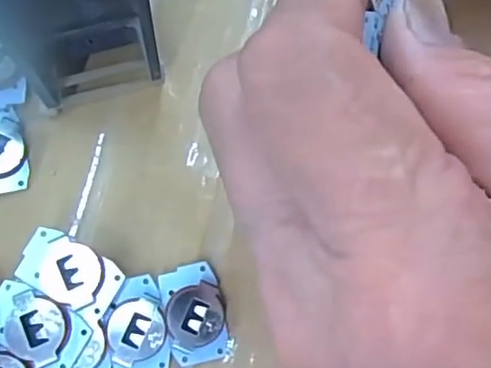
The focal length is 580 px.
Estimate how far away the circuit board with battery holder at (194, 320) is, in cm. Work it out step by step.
Edge pixels: (185, 265), (205, 363)
Physical size ~ 3.1 cm
Size in the image = sqrt((205 - 185)**2 + (363 - 265)**2) = 100 px
Distance from the camera = focal length * physical size / size in the image = 580 * 3.1 / 100 = 18.0 cm
